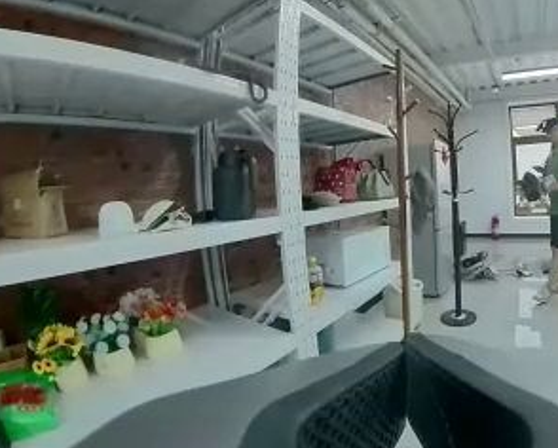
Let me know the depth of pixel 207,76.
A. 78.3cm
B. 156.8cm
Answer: A
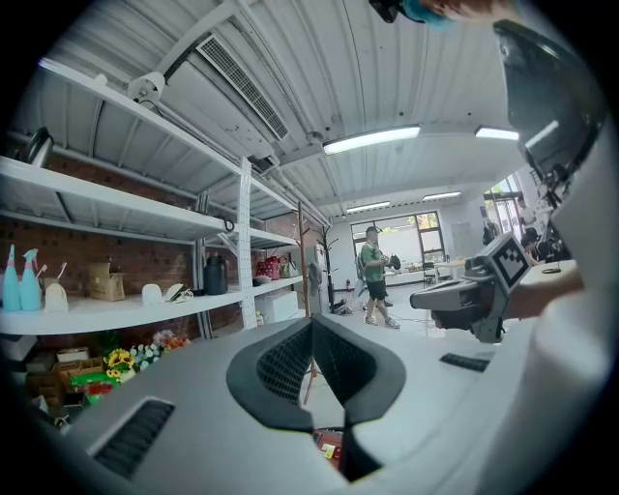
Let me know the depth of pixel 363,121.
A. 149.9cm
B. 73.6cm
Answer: A
